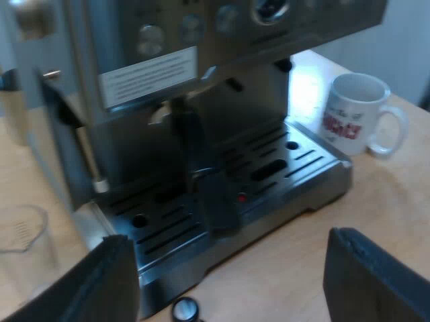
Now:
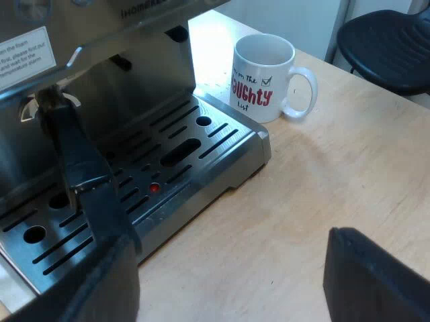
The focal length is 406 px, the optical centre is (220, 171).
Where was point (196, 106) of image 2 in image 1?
[287, 132]
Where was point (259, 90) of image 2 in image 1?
[348, 124]
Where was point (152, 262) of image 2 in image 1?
[231, 263]
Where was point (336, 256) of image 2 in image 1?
on the gripper
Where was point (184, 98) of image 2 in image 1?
[276, 124]
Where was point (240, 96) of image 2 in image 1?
[328, 128]
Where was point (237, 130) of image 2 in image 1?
[323, 157]
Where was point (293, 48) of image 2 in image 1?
[387, 89]
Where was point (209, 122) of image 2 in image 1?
[297, 147]
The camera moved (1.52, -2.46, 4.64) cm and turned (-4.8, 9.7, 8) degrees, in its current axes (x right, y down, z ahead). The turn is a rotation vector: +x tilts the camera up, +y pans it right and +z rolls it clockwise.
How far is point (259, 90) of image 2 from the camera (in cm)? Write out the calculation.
Match in image 1: (348, 124)
Lens distortion: small
With the camera's turn undone = (348, 124) rotated by (4.8, -9.7, -8) degrees = (267, 79)
Disparity in y = 79 - 90 = -11 px
Pixels from centre = 79 - 171 = -92 px
Depth = (focal length * move down - pixels from centre * move ahead) / disparity = (406 * (-2.46) - (-92) * 4.64) / (-11) = (-998.76 - (-426.88)) / (-11) = -571.88 / (-11) = 52.0 cm
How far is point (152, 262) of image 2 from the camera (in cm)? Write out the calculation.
Match in image 1: (231, 263)
Lens distortion: small
With the camera's turn undone = (231, 263) rotated by (4.8, -9.7, -8) degrees = (173, 231)
Disparity in y = 231 - 262 = -31 px
Pixels from centre = 231 - 171 = 60 px
Depth = (focal length * move down - pixels from centre * move ahead) / disparity = (406 * (-2.46) - 60 * 4.64) / (-31) = (-998.76 - 278.4) / (-31) = -1277.16 / (-31) = 41.2 cm
